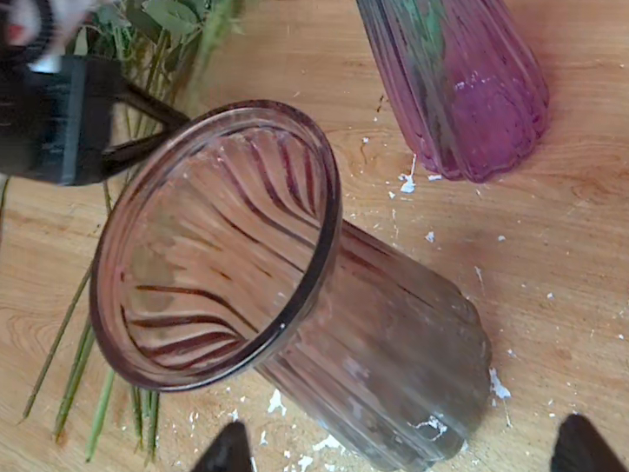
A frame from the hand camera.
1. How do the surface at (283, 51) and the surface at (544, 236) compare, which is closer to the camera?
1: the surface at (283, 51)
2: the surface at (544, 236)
2
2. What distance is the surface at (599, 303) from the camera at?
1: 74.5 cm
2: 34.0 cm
2
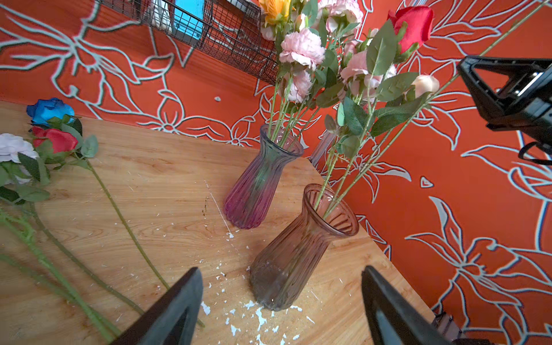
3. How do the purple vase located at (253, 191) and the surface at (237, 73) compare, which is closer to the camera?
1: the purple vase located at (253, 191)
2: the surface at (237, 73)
1
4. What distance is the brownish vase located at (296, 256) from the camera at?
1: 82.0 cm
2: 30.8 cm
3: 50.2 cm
2
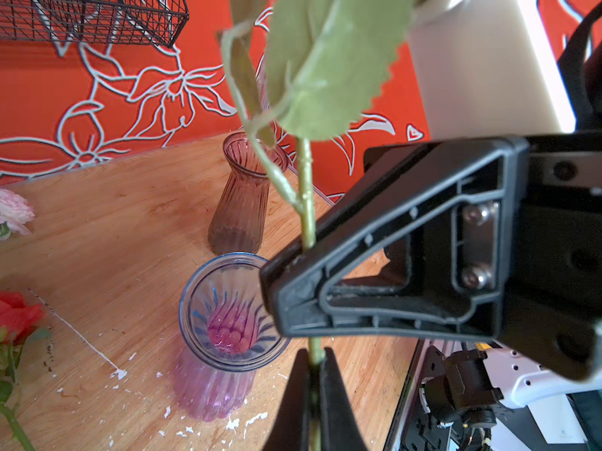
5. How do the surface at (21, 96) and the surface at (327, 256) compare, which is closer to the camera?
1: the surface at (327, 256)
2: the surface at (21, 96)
1
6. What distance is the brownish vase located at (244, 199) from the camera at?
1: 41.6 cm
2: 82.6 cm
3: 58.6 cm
1
